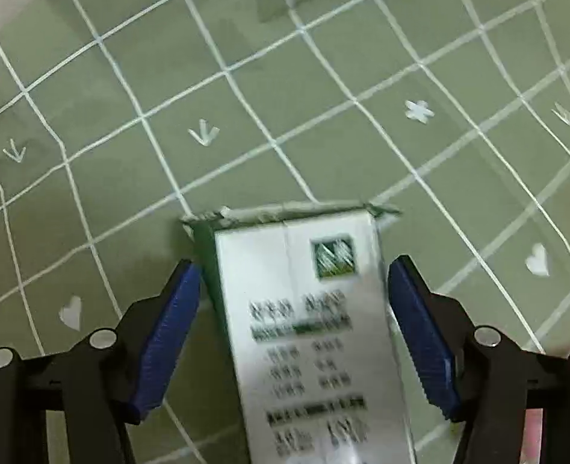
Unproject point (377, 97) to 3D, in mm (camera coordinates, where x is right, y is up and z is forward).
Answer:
(48, 68, 178)

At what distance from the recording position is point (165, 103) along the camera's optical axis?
17.7cm

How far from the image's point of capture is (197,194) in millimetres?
163

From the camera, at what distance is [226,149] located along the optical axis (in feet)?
0.558

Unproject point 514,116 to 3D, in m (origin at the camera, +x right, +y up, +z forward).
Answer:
(0.133, 0.062, 0.176)

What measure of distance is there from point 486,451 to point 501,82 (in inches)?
8.06

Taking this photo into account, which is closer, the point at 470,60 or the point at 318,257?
the point at 318,257

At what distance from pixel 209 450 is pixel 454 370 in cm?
10.7

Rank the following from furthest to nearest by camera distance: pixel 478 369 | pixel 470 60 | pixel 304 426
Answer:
pixel 470 60, pixel 304 426, pixel 478 369

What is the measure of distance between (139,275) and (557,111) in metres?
0.252

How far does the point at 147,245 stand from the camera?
156 millimetres

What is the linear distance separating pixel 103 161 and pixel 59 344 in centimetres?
9.2

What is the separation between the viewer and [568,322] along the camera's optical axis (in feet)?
0.459

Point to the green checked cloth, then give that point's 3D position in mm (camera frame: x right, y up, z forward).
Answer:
(296,81), at (6, 77, 179)

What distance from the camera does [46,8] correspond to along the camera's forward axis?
13.0 centimetres

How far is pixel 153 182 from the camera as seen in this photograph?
0.165m

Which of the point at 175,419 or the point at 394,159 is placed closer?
the point at 175,419

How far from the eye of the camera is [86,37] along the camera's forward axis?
14.6 cm
